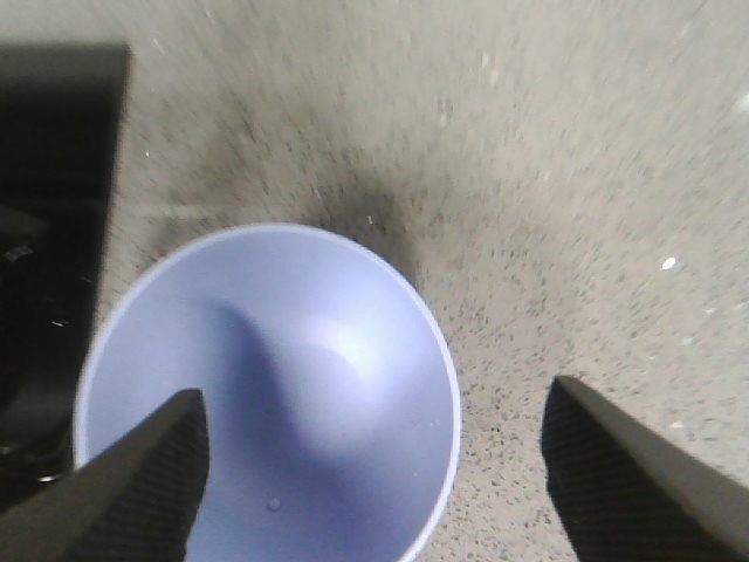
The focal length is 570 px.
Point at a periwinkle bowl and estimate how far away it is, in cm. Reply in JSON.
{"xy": [269, 385], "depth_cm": 28.1}
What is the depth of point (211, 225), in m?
0.313
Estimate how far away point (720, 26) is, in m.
0.313
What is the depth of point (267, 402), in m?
0.280
